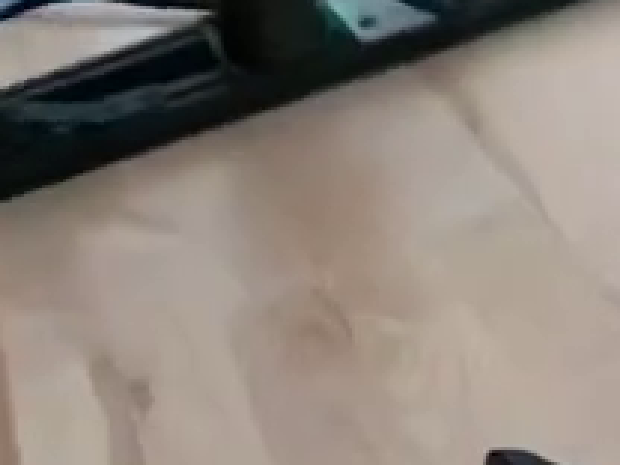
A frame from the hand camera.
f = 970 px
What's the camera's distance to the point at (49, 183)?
About 48.6cm.

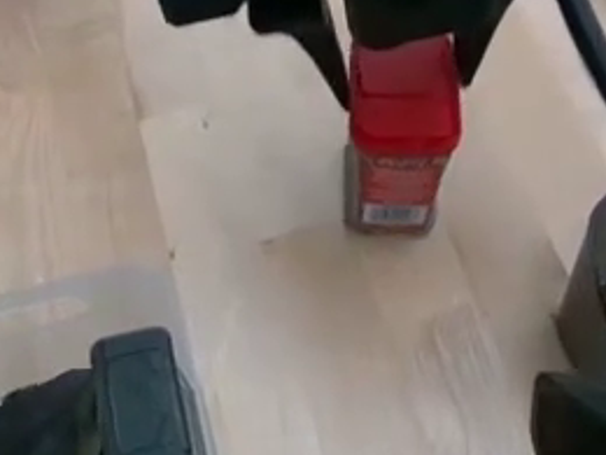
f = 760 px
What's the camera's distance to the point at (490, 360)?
About 36.0cm.

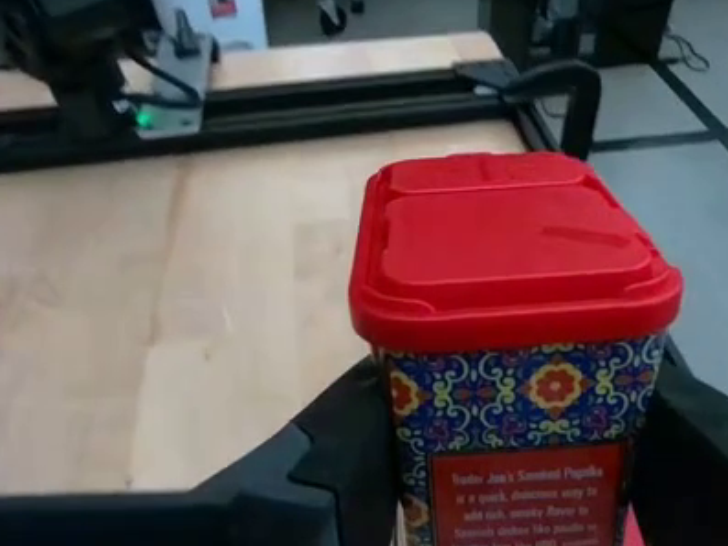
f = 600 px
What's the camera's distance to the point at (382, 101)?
About 56.5cm.

